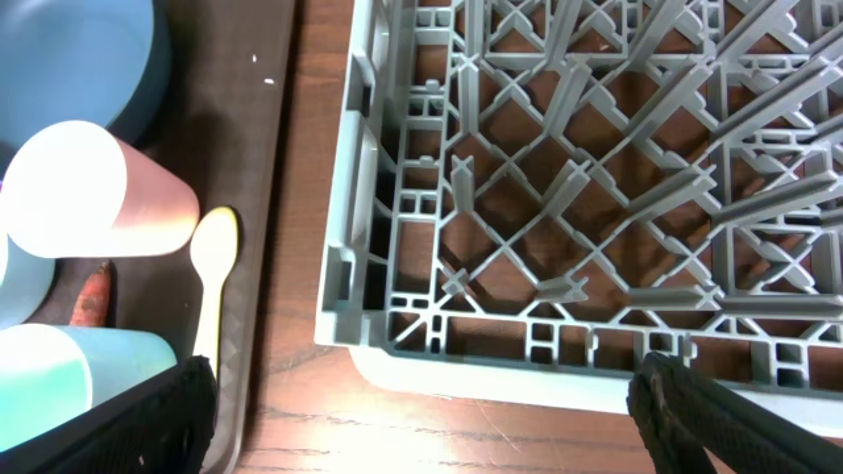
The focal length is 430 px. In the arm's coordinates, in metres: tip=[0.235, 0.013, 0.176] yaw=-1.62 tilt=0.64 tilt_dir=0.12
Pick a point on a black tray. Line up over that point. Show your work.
Black tray: pixel (212, 136)
Spot straight below the gripper: (455, 346)
Gap right in the picture ≈ -0.179 m
Gap up in the picture ≈ 0.150 m
Picture right, in the arm's axes = (cos(yaw), sin(yaw)) = (cos(-1.62), sin(-1.62)) = (-0.049, -0.999)
Picture up, in the arm's axes = (-sin(yaw), cos(yaw)) = (0.999, -0.049)
Move = gap right * picture right + gap up * picture up = -0.179 * (-0.049, -0.999) + 0.150 * (0.999, -0.049) = (0.159, 0.171) m
New position = tip + move = (0.235, 0.013) + (0.159, 0.171) = (0.394, 0.184) m
Length of the move = sqrt(0.159^2 + 0.171^2) = 0.233 m
Lined up before moving (within 0.02 m)? 0.233 >= 0.02, so no
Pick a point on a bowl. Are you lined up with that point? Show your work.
Bowl: pixel (83, 48)
Spot straight below the gripper: (455, 346)
Gap right in the picture ≈ -0.299 m
Gap up in the picture ≈ 0.233 m
Picture right, in the arm's axes = (cos(yaw), sin(yaw)) = (cos(-1.62), sin(-1.62)) = (-0.049, -0.999)
Picture up, in the arm's axes = (-sin(yaw), cos(yaw)) = (0.999, -0.049)
Move = gap right * picture right + gap up * picture up = -0.299 * (-0.049, -0.999) + 0.233 * (0.999, -0.049) = (0.247, 0.287) m
New position = tip + move = (0.235, 0.013) + (0.247, 0.287) = (0.482, 0.300) m
Length of the move = sqrt(0.247^2 + 0.287^2) = 0.379 m
Lined up (within 0.02 m)? 0.379 >= 0.02, so no
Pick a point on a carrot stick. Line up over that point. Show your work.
Carrot stick: pixel (88, 316)
Spot straight below the gripper: (455, 346)
Gap right in the picture ≈ -0.247 m
Gap up in the picture ≈ 0.017 m
Picture right, in the arm's axes = (cos(yaw), sin(yaw)) = (cos(-1.62), sin(-1.62)) = (-0.049, -0.999)
Picture up, in the arm's axes = (-sin(yaw), cos(yaw)) = (0.999, -0.049)
Move = gap right * picture right + gap up * picture up = -0.247 * (-0.049, -0.999) + 0.017 * (0.999, -0.049) = (0.029, 0.246) m
New position = tip + move = (0.235, 0.013) + (0.029, 0.246) = (0.264, 0.259) m
Length of the move = sqrt(0.029^2 + 0.246^2) = 0.248 m
Lined up before moving (within 0.02 m)? 0.248 >= 0.02, so no
